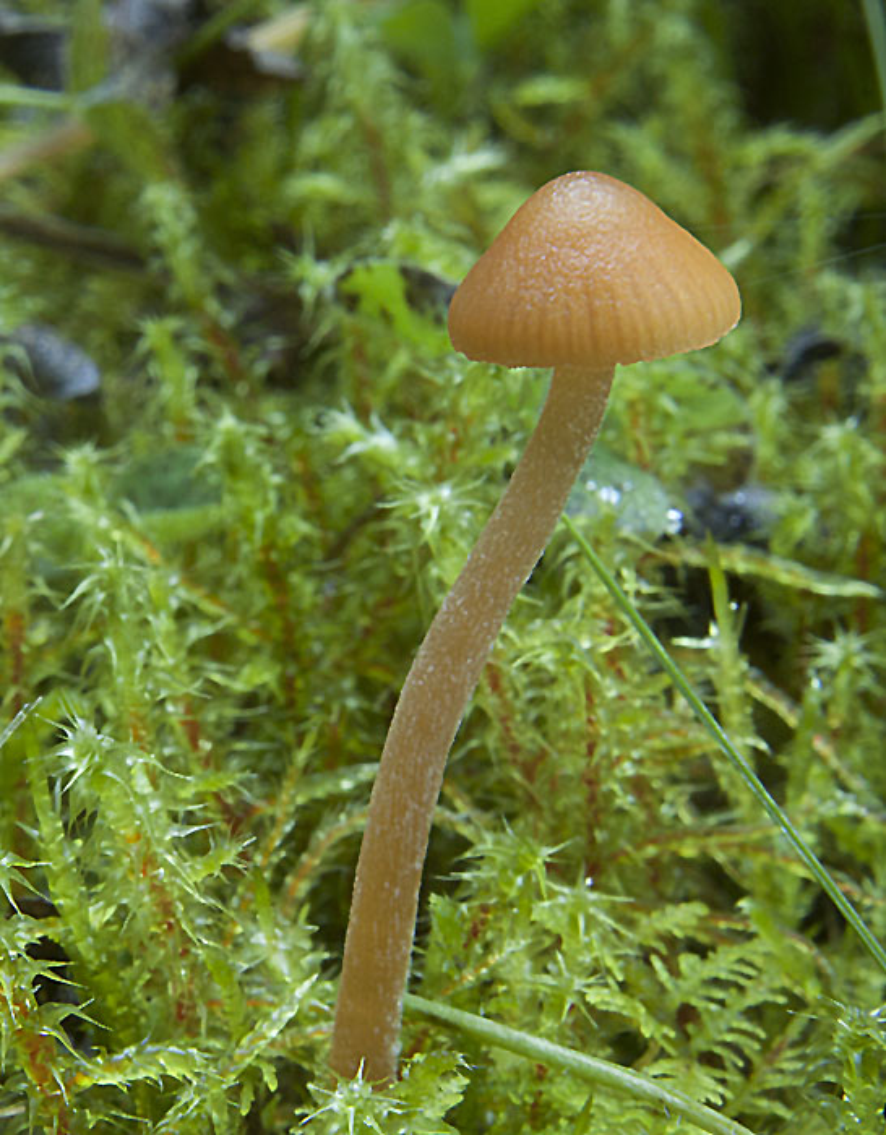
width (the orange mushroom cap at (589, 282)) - 1.3 cm
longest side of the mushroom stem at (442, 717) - 3.9 cm
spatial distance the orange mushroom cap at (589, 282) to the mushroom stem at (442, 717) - 2.4 cm
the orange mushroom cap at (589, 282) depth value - 7.9 cm
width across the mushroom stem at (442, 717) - 0.3 cm
